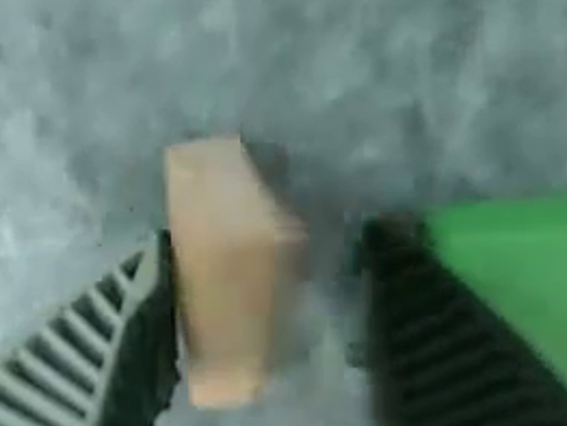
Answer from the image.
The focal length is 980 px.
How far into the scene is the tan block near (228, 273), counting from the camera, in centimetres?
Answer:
10.1
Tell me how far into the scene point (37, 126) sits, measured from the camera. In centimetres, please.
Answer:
10.5
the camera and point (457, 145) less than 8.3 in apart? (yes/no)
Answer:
Yes
